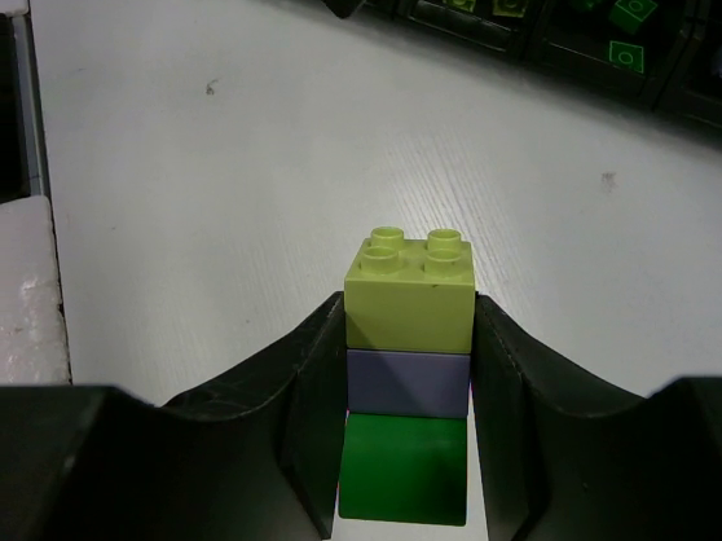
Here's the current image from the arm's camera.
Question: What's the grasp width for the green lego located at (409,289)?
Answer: Around 1.2 inches, I'd say.

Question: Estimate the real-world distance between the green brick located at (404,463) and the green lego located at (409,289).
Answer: Approximately 1.7 inches.

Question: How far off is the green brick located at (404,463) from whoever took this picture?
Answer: The green brick located at (404,463) sits about 4.9 inches away.

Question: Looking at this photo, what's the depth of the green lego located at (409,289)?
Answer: I'd say 4.8 inches.

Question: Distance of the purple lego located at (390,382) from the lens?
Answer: The purple lego located at (390,382) sits about 5.1 inches away.

